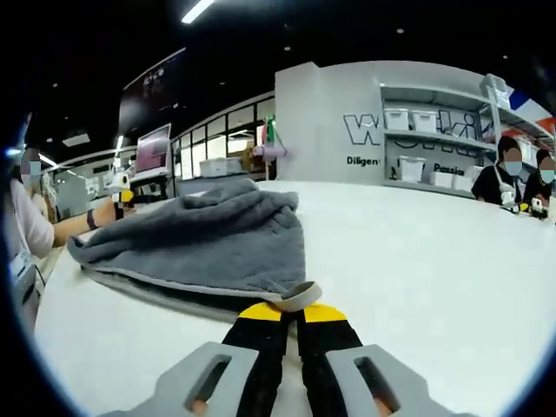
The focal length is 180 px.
Input: Give the depth of the surface at (x=386, y=158) relative to the camera. Round it.
Output: Approximately 2.2 m.
Input: From the surface at (x=386, y=158), how far is the surface at (x=315, y=322)? Round it.
Output: It's about 2.6 m.
Input: I want the one farther from the camera, the surface at (x=277, y=93) or the surface at (x=304, y=65).
Output: That would be the surface at (x=277, y=93).
Input: The surface at (x=435, y=236) — depth? Round it.
Output: Estimated at 0.2 m.
Input: Which is further into the scene, the surface at (x=320, y=75) or the surface at (x=315, y=322)?
Output: Farther: the surface at (x=320, y=75)
Input: Let me check the distance from the surface at (x=376, y=238) to the surface at (x=435, y=236). Round it.
Output: approx 0.1 m
Input: What's the 3D distance the surface at (x=304, y=65) to the surface at (x=277, y=93)? Round it.
Output: approx 0.7 m
